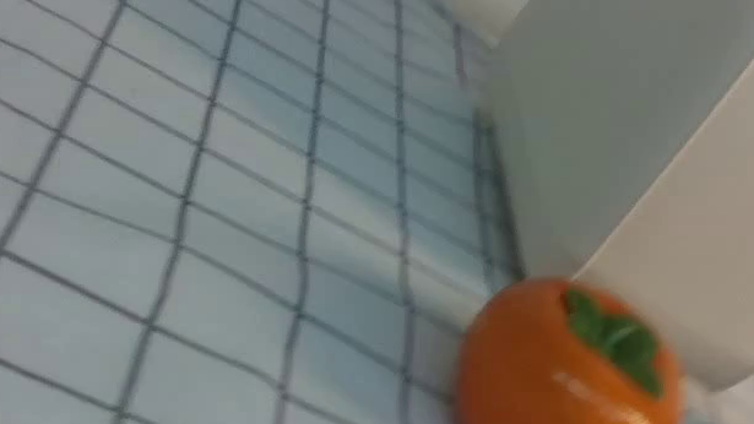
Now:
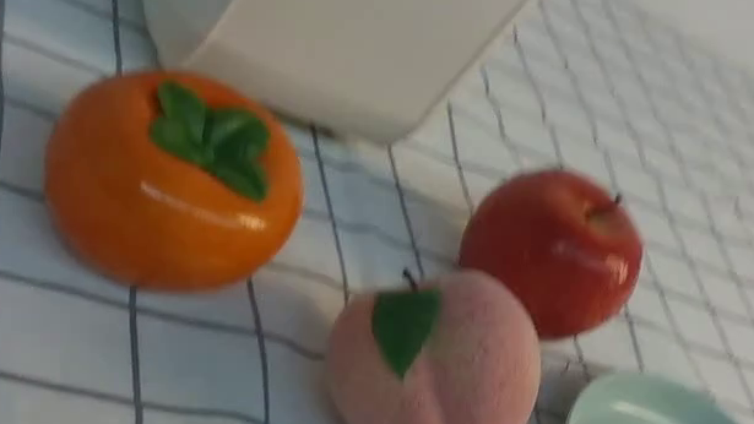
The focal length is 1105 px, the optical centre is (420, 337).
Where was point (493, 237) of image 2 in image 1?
out of view
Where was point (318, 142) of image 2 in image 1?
hidden
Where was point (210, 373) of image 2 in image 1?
out of view
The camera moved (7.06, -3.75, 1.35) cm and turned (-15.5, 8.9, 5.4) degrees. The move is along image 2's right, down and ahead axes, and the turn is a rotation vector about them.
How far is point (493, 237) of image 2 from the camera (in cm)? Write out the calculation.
Match in image 1: out of view, so can't triangulate
Depth ≈ 49.2 cm
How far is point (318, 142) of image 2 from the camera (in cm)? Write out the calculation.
Match in image 1: hidden, so can't triangulate
Depth ≈ 51.3 cm
